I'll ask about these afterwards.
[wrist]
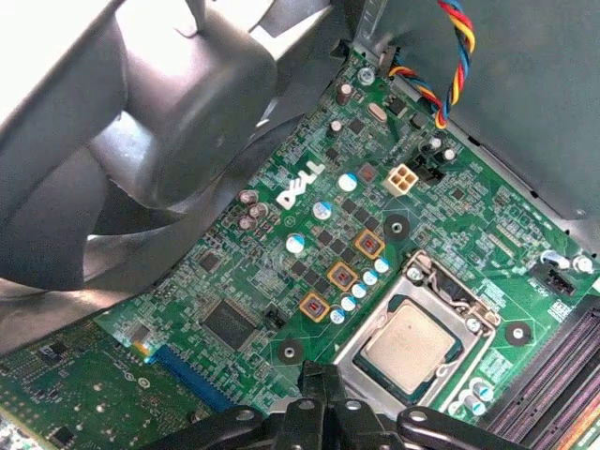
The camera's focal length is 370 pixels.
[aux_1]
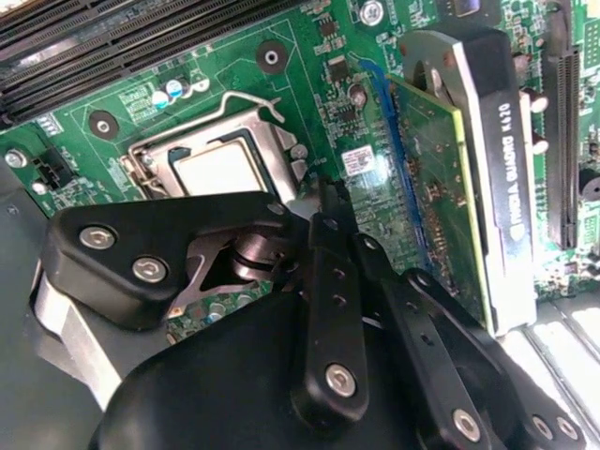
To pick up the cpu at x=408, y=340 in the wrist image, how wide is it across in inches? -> I'd estimate 1.2 inches.
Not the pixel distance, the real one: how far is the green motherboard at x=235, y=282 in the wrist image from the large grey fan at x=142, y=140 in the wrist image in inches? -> approx 4.7 inches
